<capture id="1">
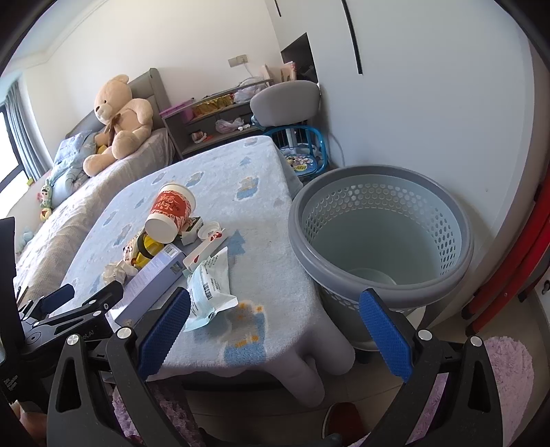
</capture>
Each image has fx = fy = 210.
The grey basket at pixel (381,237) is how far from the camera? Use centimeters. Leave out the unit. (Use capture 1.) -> 40.6
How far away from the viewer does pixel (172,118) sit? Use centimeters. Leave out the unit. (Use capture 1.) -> 126.3
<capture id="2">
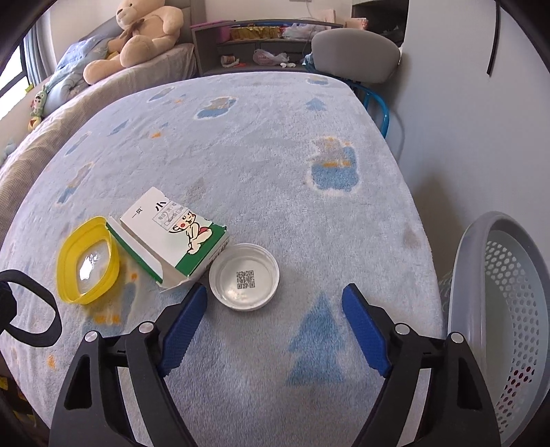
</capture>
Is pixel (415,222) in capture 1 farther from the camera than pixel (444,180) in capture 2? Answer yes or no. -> no
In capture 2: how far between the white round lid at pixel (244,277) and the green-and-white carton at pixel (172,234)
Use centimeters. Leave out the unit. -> 5.0
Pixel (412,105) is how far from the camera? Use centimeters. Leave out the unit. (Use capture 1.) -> 32.3
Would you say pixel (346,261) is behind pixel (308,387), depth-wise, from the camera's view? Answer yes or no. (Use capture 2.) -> yes
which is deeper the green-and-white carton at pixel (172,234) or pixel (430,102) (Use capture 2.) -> pixel (430,102)
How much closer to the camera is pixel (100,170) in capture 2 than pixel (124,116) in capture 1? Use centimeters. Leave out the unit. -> 101.6
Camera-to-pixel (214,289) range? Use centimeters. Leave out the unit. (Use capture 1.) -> 21.3
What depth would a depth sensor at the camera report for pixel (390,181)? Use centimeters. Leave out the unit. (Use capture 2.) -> 17.4
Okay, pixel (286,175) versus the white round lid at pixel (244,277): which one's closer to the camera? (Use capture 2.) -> white round lid at pixel (244,277)
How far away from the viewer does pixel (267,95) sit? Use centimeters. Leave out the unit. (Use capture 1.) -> 84.0
